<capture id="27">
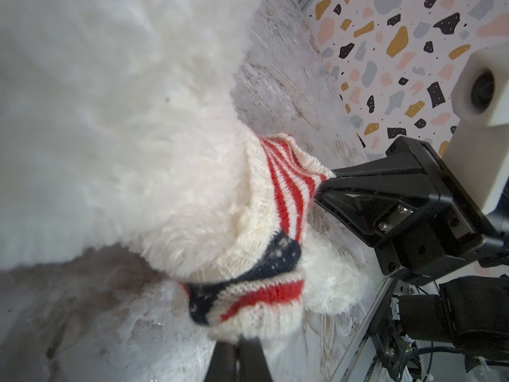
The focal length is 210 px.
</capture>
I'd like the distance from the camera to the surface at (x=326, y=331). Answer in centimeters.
About 26.1 centimetres

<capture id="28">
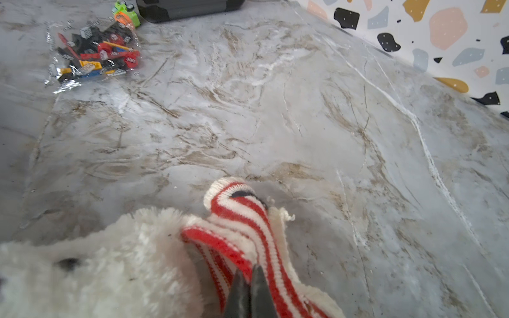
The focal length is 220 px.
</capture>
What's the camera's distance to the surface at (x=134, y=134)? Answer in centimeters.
About 28.4 centimetres

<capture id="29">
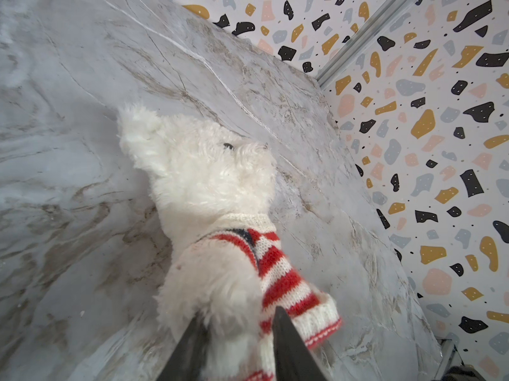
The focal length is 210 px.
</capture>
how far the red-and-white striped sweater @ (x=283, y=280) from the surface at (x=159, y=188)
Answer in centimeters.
About 10.2 centimetres

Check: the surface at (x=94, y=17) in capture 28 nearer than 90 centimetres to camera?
Yes

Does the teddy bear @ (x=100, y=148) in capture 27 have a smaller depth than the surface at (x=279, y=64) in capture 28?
Yes

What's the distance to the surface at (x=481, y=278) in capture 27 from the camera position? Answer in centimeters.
About 31.4 centimetres

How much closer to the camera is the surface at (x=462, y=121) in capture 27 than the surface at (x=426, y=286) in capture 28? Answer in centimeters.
6.9 centimetres

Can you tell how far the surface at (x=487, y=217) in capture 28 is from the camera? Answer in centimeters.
About 27.6 centimetres

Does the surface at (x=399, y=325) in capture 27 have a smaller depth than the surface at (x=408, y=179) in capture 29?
Yes

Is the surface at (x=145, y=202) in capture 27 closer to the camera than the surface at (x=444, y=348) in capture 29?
Yes

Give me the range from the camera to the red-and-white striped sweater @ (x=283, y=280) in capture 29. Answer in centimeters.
About 12.8 centimetres

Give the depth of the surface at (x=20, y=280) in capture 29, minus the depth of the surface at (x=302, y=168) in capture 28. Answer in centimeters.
-15.0 centimetres

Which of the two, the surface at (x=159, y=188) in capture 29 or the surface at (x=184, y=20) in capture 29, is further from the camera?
The surface at (x=184, y=20) in capture 29

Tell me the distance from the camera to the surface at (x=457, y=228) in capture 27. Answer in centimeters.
About 15.3 centimetres

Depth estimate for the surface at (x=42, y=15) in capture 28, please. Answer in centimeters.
About 38.6 centimetres

